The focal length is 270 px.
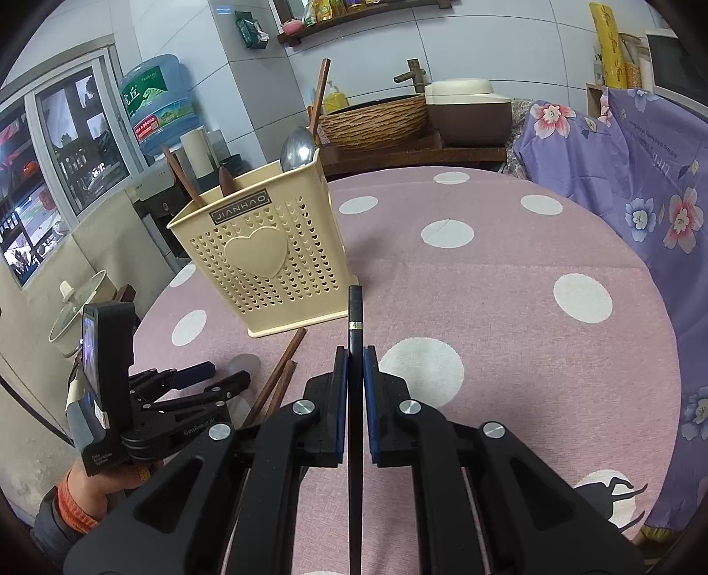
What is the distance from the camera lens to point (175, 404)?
0.507 feet

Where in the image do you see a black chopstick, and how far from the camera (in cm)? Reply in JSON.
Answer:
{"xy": [355, 305], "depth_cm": 13.8}

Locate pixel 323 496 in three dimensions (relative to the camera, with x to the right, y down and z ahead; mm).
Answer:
(-22, 147, 146)

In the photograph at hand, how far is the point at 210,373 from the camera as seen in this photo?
249 mm

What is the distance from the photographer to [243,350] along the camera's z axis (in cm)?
27.7

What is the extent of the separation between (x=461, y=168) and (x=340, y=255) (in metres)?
0.411

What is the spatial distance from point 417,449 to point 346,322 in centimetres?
20.9

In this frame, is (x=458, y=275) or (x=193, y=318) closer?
(x=458, y=275)

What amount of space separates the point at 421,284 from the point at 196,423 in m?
0.243

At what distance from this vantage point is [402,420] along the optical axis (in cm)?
7.3

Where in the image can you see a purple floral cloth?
(642, 177)

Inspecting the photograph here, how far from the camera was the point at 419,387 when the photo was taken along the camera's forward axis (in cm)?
19.6

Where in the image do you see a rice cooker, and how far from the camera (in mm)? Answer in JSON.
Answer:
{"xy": [465, 111], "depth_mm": 516}

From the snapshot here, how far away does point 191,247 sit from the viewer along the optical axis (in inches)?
8.10

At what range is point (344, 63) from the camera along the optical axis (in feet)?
2.854

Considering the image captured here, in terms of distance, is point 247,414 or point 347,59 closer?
point 247,414

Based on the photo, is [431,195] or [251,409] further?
[431,195]

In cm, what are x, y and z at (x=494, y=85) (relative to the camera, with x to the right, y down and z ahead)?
(55.4, -79.2, 75.3)

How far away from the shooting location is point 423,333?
233mm

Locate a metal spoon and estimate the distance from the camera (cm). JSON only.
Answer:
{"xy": [299, 151], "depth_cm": 21.7}

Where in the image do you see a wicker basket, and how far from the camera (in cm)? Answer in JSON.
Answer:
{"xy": [376, 120], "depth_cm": 66.6}
